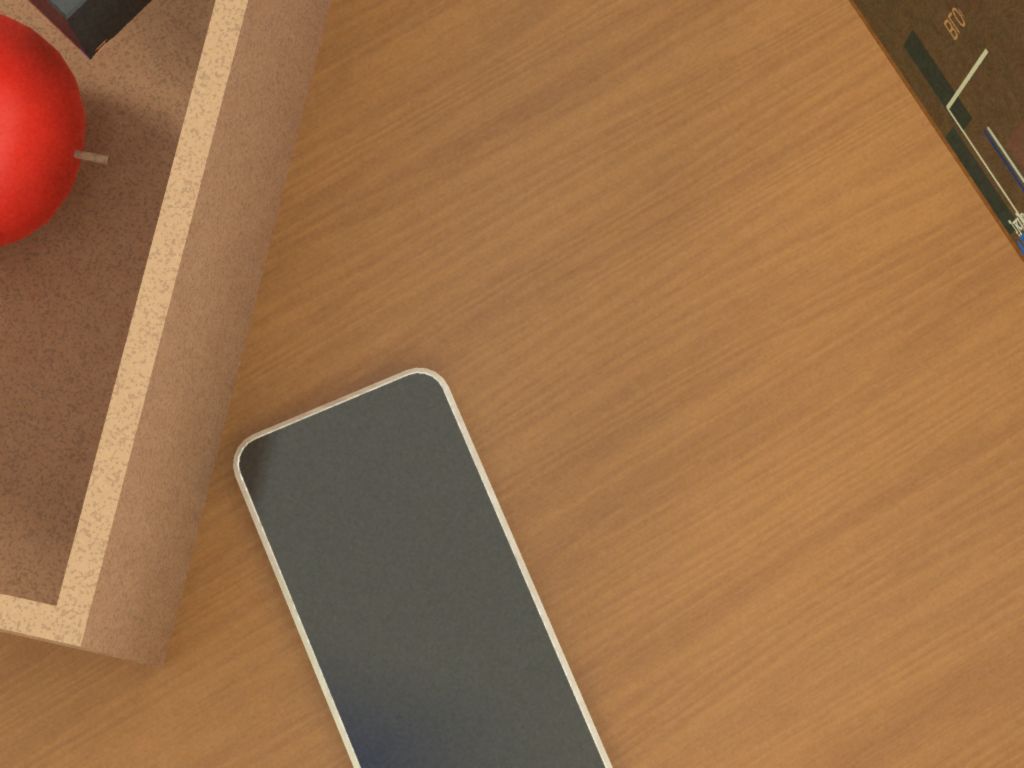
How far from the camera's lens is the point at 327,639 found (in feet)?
1.952

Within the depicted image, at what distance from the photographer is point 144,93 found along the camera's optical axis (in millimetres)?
632

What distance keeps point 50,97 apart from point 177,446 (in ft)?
0.365

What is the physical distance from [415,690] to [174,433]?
4.45 inches

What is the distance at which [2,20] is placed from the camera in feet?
1.900

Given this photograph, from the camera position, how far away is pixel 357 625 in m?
0.596

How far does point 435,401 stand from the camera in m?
0.609

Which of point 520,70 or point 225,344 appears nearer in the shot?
point 225,344

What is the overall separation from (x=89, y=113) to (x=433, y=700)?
21.6cm

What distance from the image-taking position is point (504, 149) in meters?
0.632

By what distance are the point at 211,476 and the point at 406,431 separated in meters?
0.062

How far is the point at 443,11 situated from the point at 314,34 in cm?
4.5

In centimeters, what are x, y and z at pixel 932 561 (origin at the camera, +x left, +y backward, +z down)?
(-12.9, -60.8, 5.5)

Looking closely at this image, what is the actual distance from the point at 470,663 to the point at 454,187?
0.495 feet

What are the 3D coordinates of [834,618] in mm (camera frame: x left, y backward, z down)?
(-99, -605, 72)

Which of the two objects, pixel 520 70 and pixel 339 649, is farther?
pixel 520 70

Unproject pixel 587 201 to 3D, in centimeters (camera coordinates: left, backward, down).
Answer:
(-2.4, -62.9, -5.8)

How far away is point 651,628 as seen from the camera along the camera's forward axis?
0.604 metres

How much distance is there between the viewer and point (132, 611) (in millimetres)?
537

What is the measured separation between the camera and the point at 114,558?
19.68 inches
